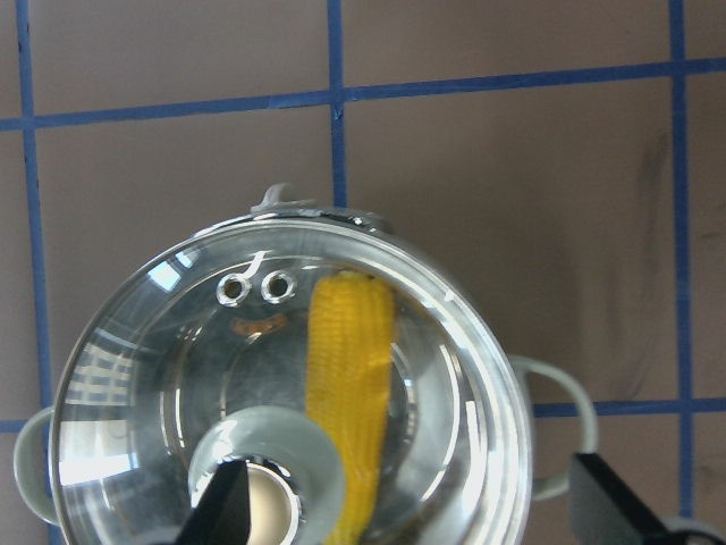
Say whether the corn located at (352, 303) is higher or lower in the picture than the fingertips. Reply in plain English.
The corn located at (352, 303) is higher in the picture.

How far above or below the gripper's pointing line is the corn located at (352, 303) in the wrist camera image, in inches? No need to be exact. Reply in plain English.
1 inch up in the tool frame.

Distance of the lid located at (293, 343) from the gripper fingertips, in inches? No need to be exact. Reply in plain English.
Around 8 inches to the lid located at (293, 343).

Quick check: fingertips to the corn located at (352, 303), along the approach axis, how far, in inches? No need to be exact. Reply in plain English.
That'd be 5 inches.

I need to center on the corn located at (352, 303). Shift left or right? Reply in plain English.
Should be left.

